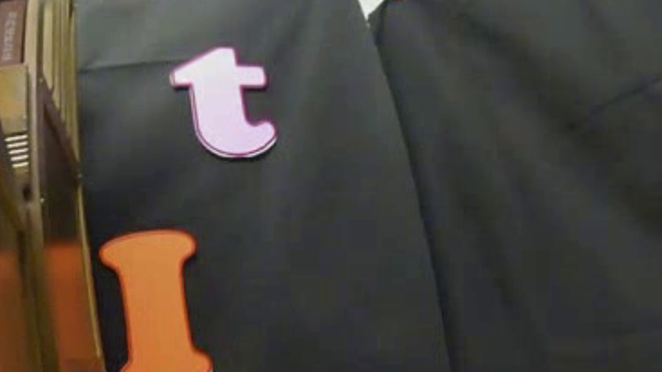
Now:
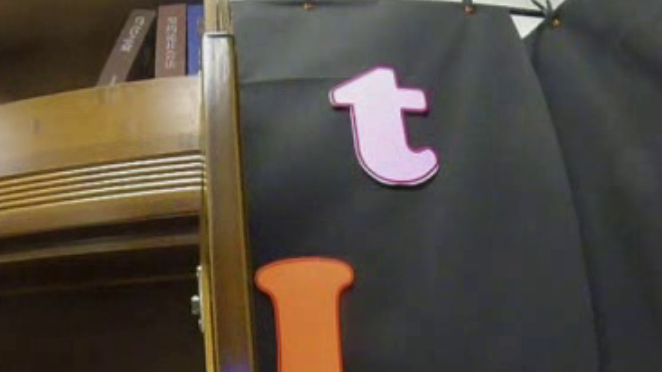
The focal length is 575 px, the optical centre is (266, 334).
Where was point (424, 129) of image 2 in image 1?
[263, 103]
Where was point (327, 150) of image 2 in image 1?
[167, 129]
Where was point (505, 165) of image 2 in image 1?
[343, 133]
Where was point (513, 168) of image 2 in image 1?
[350, 136]
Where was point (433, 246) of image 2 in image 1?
[274, 213]
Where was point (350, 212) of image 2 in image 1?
[192, 185]
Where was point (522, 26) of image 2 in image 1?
[366, 1]
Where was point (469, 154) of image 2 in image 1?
[308, 124]
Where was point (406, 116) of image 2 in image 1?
[245, 92]
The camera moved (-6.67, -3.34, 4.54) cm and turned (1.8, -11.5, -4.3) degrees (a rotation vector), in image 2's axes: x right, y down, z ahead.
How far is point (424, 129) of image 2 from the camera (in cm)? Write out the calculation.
Same point in image 1: (263, 103)
Lens distortion: too large to triangulate
Depth ≈ 109.8 cm
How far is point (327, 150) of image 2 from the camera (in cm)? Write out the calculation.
Same point in image 1: (167, 129)
Lens distortion: too large to triangulate
Depth ≈ 108.9 cm
